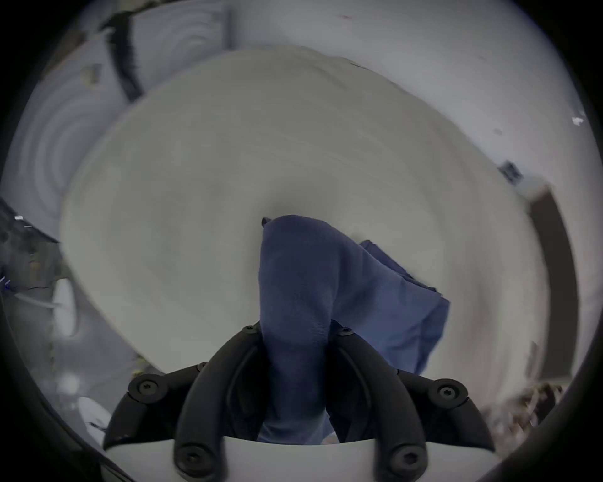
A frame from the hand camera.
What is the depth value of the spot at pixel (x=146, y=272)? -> 16.8 cm
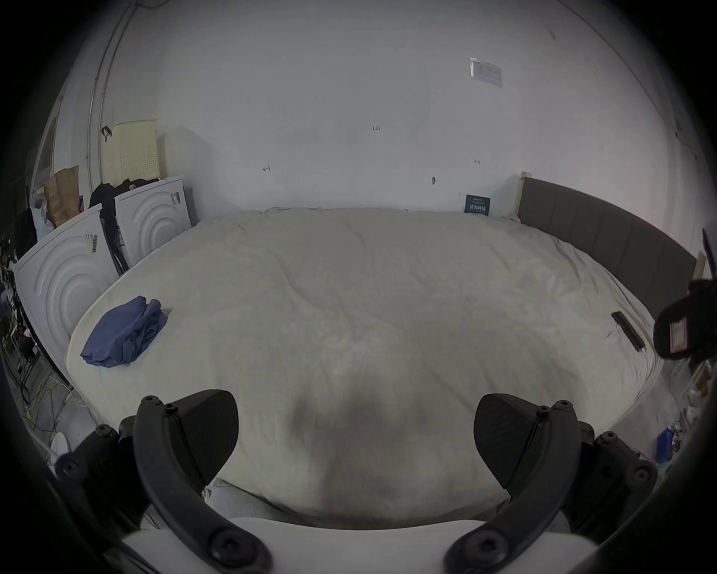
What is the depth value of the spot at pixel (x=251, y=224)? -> 85.5 cm
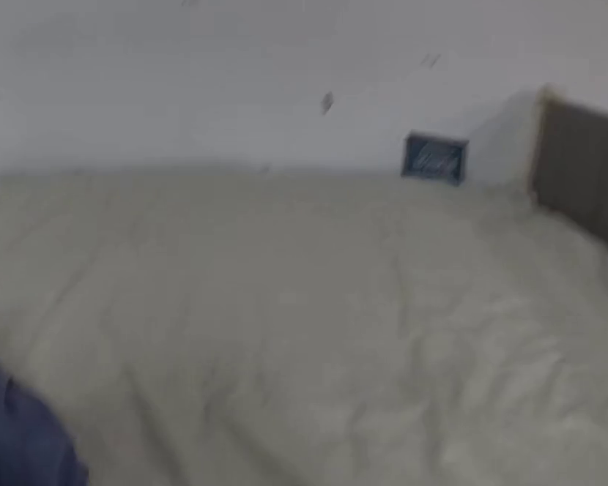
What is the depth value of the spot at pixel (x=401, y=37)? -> 104.5 cm
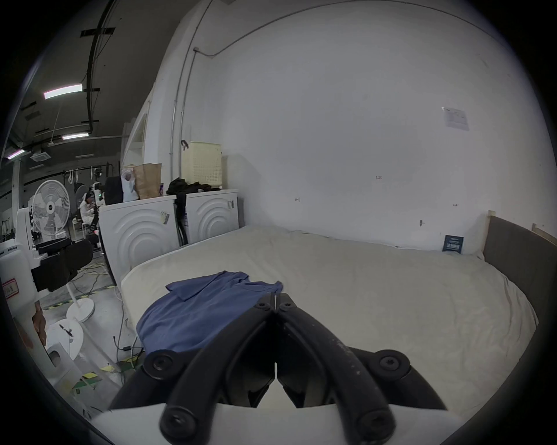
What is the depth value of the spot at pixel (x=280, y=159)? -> 137.4 cm
